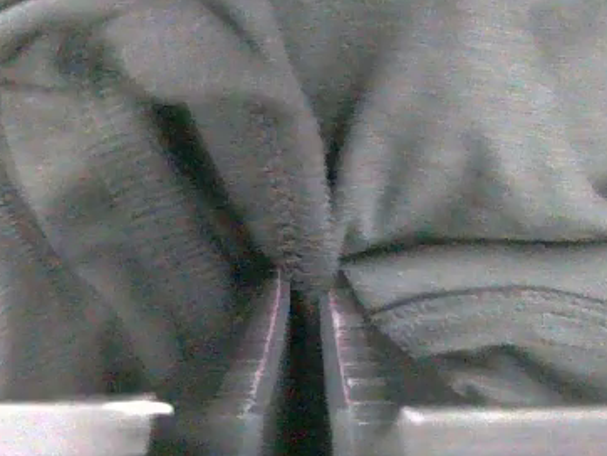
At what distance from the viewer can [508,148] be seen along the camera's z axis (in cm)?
12.4

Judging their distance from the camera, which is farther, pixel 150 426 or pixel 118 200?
pixel 118 200

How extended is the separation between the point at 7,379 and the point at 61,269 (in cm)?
2.4

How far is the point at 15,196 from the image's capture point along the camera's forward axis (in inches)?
5.09

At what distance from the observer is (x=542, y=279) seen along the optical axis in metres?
0.14

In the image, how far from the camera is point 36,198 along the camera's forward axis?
0.13m

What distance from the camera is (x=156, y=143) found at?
126mm

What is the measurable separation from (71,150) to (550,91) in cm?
9.2

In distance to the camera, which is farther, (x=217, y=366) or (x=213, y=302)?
(x=213, y=302)

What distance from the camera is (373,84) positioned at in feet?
0.41

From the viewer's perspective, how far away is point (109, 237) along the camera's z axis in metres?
0.13

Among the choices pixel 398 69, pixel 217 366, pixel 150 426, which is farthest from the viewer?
pixel 398 69

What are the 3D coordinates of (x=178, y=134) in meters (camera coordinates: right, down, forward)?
(-0.024, -0.018, 0.126)

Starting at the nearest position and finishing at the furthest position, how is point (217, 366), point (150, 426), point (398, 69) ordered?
point (150, 426)
point (217, 366)
point (398, 69)

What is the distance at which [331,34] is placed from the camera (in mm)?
123

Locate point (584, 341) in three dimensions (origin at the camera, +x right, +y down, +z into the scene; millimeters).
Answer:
(59, 24, 139)

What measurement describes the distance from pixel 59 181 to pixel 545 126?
94 mm

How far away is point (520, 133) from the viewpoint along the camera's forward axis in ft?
0.40

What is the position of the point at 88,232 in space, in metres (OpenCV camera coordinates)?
(-0.043, 0.001, 0.132)

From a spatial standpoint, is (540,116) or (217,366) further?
(540,116)

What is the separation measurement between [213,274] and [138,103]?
0.04 meters

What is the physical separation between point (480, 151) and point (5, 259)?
9.5 cm

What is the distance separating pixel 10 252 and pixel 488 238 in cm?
9.7
